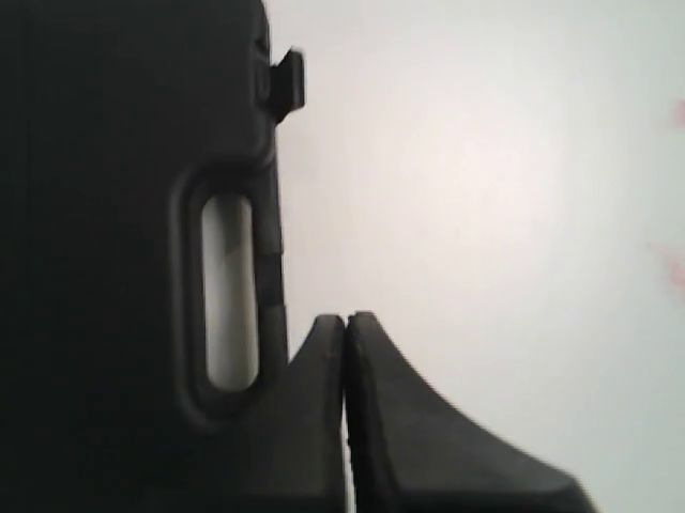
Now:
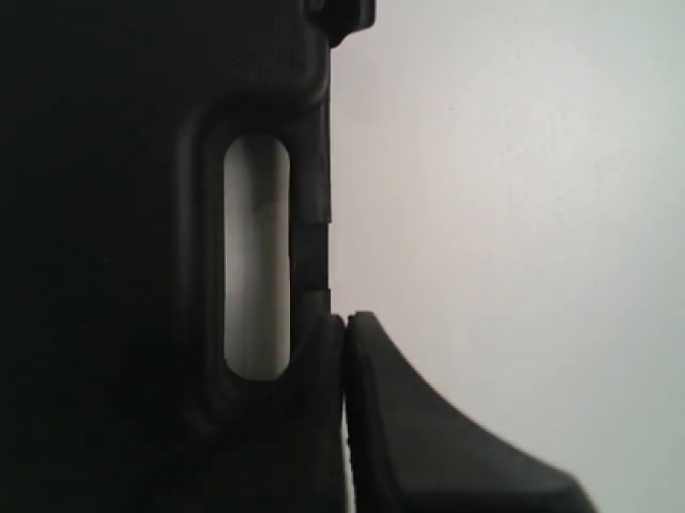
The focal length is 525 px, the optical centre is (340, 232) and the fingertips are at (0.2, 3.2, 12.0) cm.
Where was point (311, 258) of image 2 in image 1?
[272, 281]
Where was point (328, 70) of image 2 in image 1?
[274, 140]
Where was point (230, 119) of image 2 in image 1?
[206, 181]
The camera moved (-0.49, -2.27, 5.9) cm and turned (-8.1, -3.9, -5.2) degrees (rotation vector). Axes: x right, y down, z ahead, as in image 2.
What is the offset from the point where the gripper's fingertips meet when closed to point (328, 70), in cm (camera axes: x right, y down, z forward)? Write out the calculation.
In image 1: (274, 140)
Lens distortion: small, but the point shifts too little to triangulate reliably
Depth by eye ≈ 15.8 cm
Right of the camera = (x − centre x) × depth ÷ focal length = (328 − 340) × 15.8 ÷ 525 = -0.4 cm
Down from the camera = (y − centre y) × depth ÷ focal length = (70 − 232) × 15.8 ÷ 525 = -4.9 cm
Offset = (right, down, depth) − fingertips = (-0.4, -4.9, 15.8) − (0.2, 3.2, 12.0) = (-0.6, -8.1, 3.8) cm
Between the fingers? no
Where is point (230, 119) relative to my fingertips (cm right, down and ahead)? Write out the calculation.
In image 1: (206, 181)
Lens distortion: small
With the camera's turn undone = (206, 181) rotated by (8.1, 3.9, 5.2) degrees = (249, 95)
Disparity in y = 95 − 119 = -24 px
Pixels from centre = 95 − 232 = -137 px
Depth = (focal length × move down − pixels from centre × move ahead) ÷ disparity = (525 × (-2.27) − (-137) × 5.9) ÷ (-24) = (-1191.75 − (-808.3)) ÷ (-24) = -383.45 ÷ (-24) = 16.0 cm
Right of the camera = (x − centre x) × depth ÷ focal length = (230 − 340) × 16.0 ÷ 525 = -3.4 cm
Down from the camera = (y − centre y) × depth ÷ focal length = (119 − 232) × 16.0 ÷ 525 = -3.4 cm
Offset = (right, down, depth) − fingertips = (-3.4, -3.4, 16.0) − (0.2, 3.2, 12.0) = (-3.6, -6.6, 4.0) cm
Between the fingers? no
